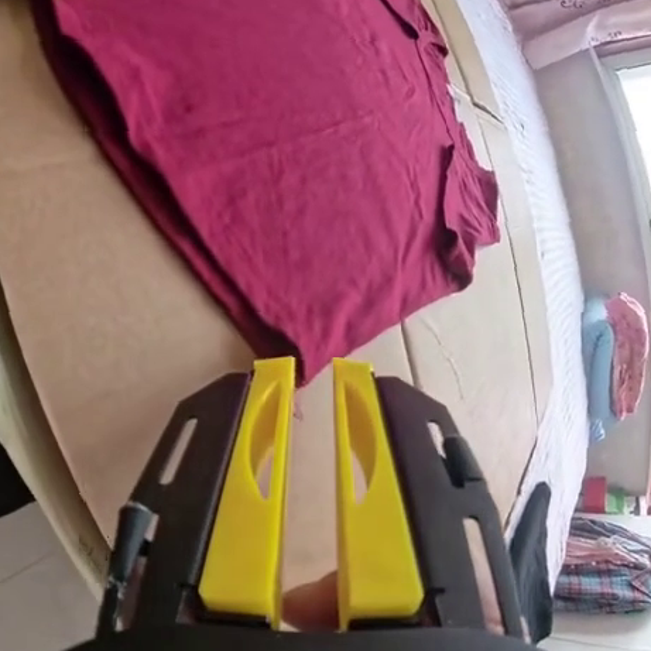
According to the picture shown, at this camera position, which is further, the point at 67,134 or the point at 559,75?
the point at 559,75

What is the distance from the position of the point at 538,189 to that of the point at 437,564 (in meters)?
1.66

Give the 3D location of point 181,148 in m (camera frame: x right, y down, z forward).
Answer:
(-0.081, -0.103, 0.208)

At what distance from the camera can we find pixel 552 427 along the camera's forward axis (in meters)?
1.09

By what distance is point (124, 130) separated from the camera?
7.31 inches

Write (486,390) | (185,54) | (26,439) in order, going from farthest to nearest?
1. (486,390)
2. (185,54)
3. (26,439)

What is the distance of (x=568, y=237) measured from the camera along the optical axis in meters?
1.93

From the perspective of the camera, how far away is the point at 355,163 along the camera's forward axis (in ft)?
1.10

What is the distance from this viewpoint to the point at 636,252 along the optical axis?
2116mm

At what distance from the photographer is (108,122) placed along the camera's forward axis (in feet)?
0.59

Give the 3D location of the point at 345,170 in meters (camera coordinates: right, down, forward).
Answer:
(0.017, -0.132, 0.323)

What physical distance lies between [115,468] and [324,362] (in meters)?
0.14

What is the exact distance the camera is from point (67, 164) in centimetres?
16.4

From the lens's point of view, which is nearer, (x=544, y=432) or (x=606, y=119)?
(x=544, y=432)

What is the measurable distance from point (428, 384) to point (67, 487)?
1.120ft

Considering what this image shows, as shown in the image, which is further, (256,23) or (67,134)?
(256,23)

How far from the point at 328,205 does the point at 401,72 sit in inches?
11.30

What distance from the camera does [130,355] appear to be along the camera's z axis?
18.1 centimetres

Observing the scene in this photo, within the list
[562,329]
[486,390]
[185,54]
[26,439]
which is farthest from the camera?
[562,329]

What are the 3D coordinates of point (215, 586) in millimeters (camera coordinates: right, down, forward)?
(-18, 44, 56)

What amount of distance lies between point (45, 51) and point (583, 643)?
2.71 metres

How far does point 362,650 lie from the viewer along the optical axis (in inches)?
1.68

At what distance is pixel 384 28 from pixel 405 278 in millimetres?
349
